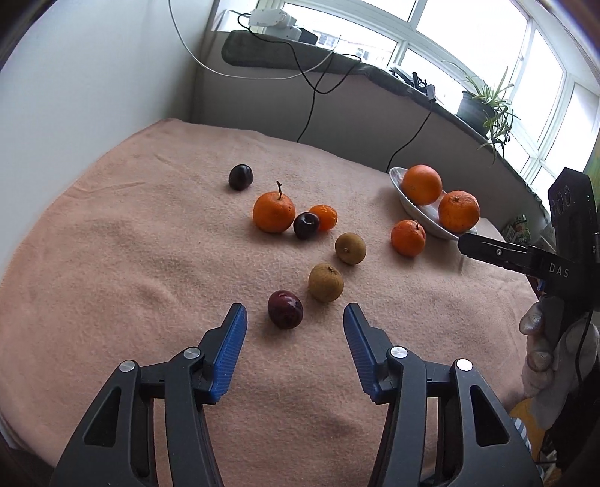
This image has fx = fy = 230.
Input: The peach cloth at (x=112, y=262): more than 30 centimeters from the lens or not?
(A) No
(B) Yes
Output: A
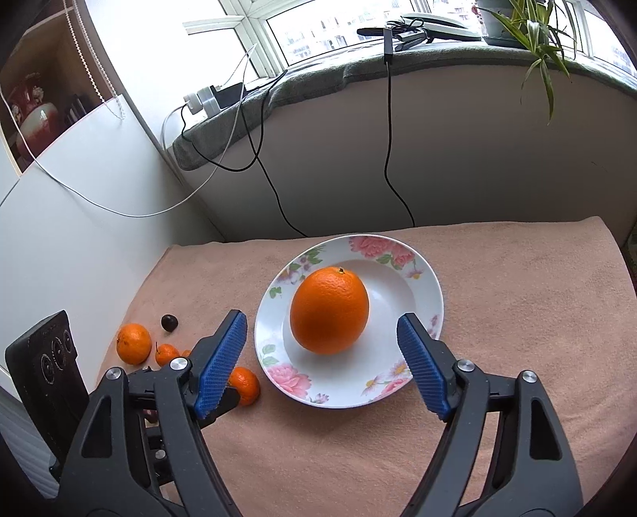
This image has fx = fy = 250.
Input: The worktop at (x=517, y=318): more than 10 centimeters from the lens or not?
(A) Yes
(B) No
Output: A
